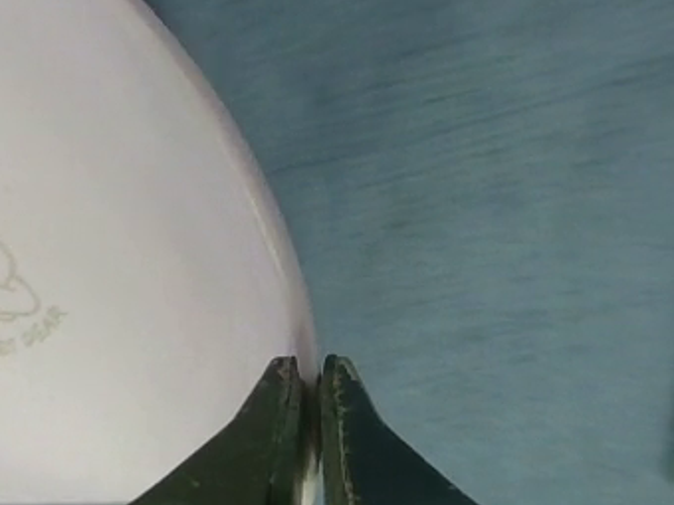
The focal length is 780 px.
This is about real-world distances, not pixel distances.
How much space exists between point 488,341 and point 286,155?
3.10 inches

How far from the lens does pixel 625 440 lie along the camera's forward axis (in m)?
0.237

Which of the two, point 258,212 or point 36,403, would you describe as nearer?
point 258,212

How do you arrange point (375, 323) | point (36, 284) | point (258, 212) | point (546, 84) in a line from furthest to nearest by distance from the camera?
point (375, 323)
point (546, 84)
point (36, 284)
point (258, 212)

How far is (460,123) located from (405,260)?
0.039 m

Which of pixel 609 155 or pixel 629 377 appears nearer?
pixel 609 155

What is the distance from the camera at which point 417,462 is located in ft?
0.304

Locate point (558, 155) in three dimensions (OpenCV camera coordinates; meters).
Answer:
(0.056, -0.025, 0.200)

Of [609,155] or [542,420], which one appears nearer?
[609,155]

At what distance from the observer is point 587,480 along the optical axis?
243 mm

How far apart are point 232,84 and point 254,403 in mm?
101

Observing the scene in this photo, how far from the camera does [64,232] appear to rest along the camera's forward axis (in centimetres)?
16.1

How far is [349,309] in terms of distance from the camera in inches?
8.54

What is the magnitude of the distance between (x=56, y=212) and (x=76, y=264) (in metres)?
0.012

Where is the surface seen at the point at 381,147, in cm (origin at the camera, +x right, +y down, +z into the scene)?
(1.1, -2.7, 19.8)

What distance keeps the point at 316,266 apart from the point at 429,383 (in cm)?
5.0

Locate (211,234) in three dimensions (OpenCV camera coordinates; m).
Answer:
(-0.025, -0.003, 0.152)

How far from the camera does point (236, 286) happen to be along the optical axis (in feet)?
0.511

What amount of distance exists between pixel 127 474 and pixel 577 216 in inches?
5.22

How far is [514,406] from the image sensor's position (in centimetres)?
23.1

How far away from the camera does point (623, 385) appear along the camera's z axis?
0.228m

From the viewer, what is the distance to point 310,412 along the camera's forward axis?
120 millimetres

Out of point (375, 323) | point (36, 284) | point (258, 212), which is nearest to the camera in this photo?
point (258, 212)
